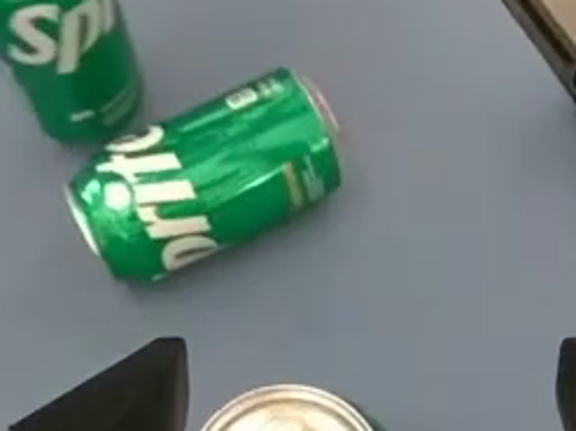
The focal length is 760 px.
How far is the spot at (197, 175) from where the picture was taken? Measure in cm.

33.3

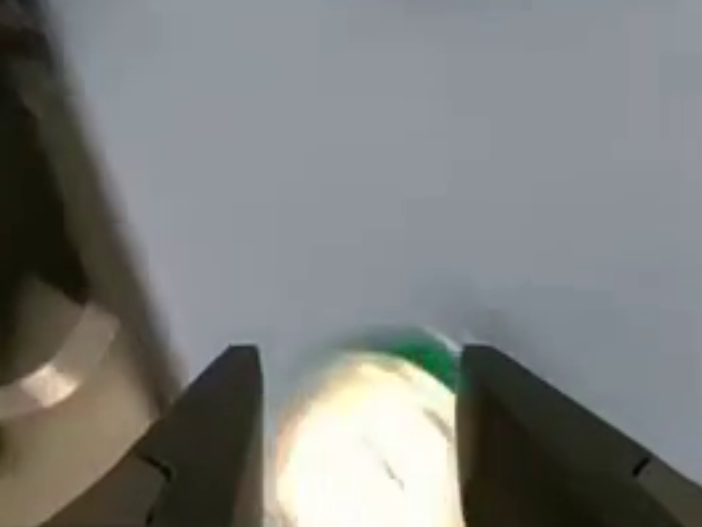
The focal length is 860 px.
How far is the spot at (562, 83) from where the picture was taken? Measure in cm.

30.1

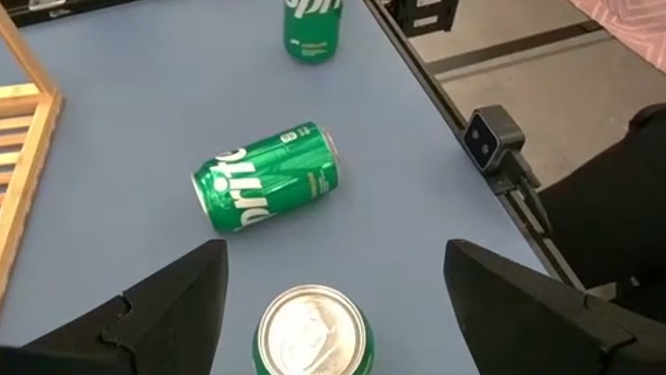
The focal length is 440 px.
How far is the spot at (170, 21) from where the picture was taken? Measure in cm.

60.1

